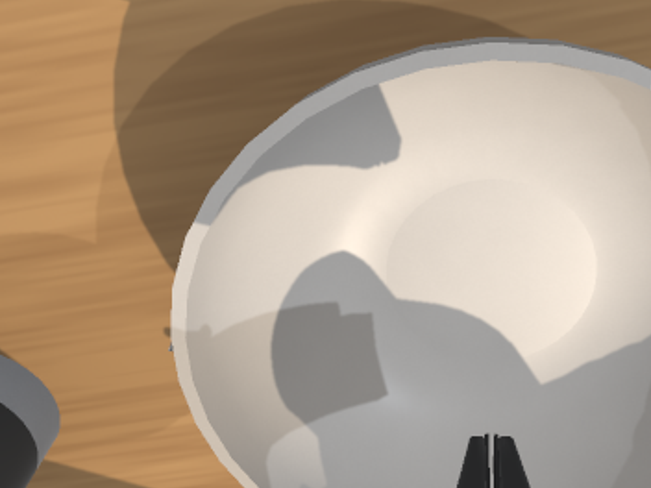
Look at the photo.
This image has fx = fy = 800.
Q1. What is the true 3D distance from point (x=36, y=183) to the bowl at pixel (x=500, y=302)? (in inches) Tell me briefly.
A1. Close to 4.6 inches.

Q2. How far away from the viewer does the bowl at pixel (x=500, y=302) sit? (in inches) Answer in a sentence.
A2. It's roughly 8.0 inches from the lens.

Q3. In the actual world, point (x=590, y=146) is how far from point (x=577, y=437)? (in inches) Tell me briefly.
A3. 3.2 inches or so.

